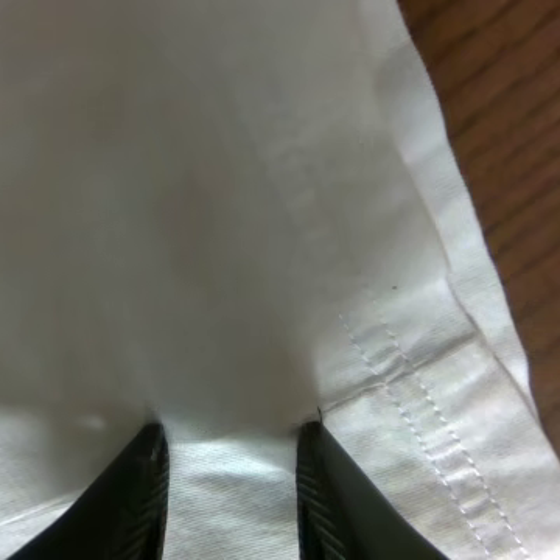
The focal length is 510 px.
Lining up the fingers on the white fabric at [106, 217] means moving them 0.8 inches to the left and 1.8 inches up.
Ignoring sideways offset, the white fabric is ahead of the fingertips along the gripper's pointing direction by 0.3 inches.
